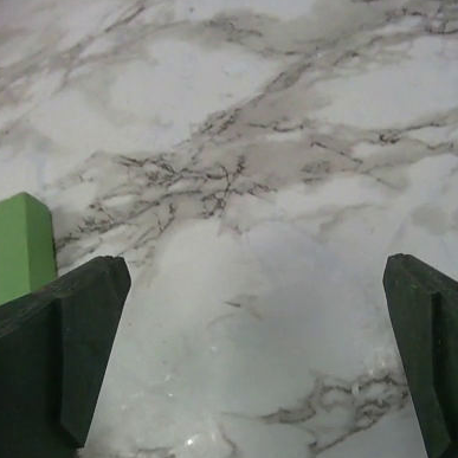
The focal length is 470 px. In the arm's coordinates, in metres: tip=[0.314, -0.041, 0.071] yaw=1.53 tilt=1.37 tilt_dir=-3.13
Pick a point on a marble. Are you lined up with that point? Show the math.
Marble: at (262, 110)
Where the gripper would land if it went straight down: (293, 314)
Gap right in the image ≈ -0.013 m
Gap up in the image ≈ 0.111 m
Image right, in the arm's axes = (cos(yaw), sin(yaw)) = (cos(1.53), sin(1.53)) = (0.041, 0.999)
Image up, in the arm's axes = (-sin(yaw), cos(yaw)) = (-0.999, 0.041)
Move = gap right * image right + gap up * image up = -0.013 * (0.041, 0.999) + 0.111 * (-0.999, 0.041) = (-0.111, -0.008) m
Goal = tip + move = (0.314, -0.041) + (-0.111, -0.008) = (0.203, -0.049) m
Length of the move = sqrt((-0.111)^2 + (-0.008)^2) = 0.111 m
Lined up (within 0.02 m)? 0.111 >= 0.02, so no
